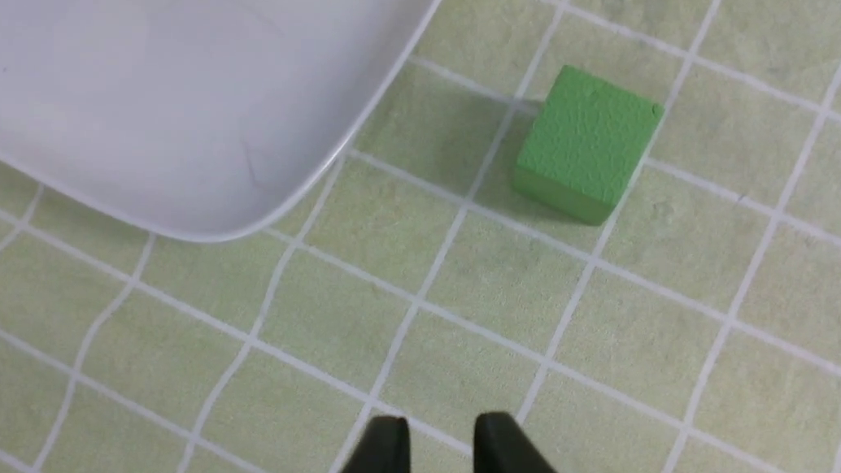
open gripper how much for the green cube (millimeters)? 34
Looking at this photo, what's the depth of the green cube (millimeters)? 229
